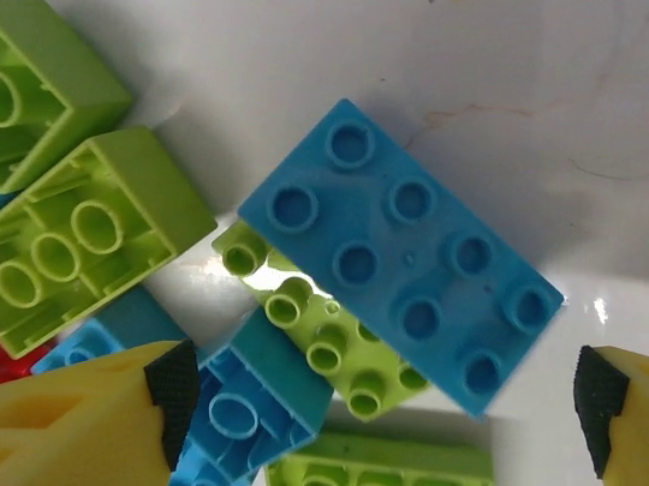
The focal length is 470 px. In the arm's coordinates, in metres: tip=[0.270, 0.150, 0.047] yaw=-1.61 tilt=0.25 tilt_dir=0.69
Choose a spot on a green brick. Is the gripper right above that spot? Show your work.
Green brick: pixel (315, 342)
Where the gripper would land: (386, 366)
Gap right in the picture ≈ -0.020 m
Gap up in the picture ≈ -0.008 m (as if seen from straight overhead; perspective puts the point's pixel above the landing spot)
Picture right, in the arm's axes = (cos(yaw), sin(yaw)) = (cos(-1.61), sin(-1.61)) = (-0.039, -0.999)
Picture up, in the arm's axes = (-sin(yaw), cos(yaw)) = (0.999, -0.039)
Move = gap right * picture right + gap up * picture up = -0.020 * (-0.039, -0.999) + (-0.008) * (0.999, -0.039) = (-0.007, 0.020) m
Goal = tip + move = (0.270, 0.150) + (-0.007, 0.020) = (0.263, 0.170) m
Length of the move = sqrt((-0.007)^2 + 0.020^2) = 0.021 m
Lined up (within 0.02 m)? 0.021 >= 0.02, so no
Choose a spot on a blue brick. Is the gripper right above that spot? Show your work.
Blue brick: pixel (400, 252)
Where the gripper would land: (386, 366)
Gap right in the picture ≈ 0.002 m
Gap up in the picture ≈ 0.022 m
Picture right, in the arm's axes = (cos(yaw), sin(yaw)) = (cos(-1.61), sin(-1.61)) = (-0.039, -0.999)
Picture up, in the arm's axes = (-sin(yaw), cos(yaw)) = (0.999, -0.039)
Move = gap right * picture right + gap up * picture up = 0.002 * (-0.039, -0.999) + 0.022 * (0.999, -0.039) = (0.022, -0.003) m
Goal = tip + move = (0.270, 0.150) + (0.022, -0.003) = (0.292, 0.147) m
Length of the move = sqrt(0.022^2 + (-0.003)^2) = 0.022 m
Lined up (within 0.02 m)? 0.022 >= 0.02, so no
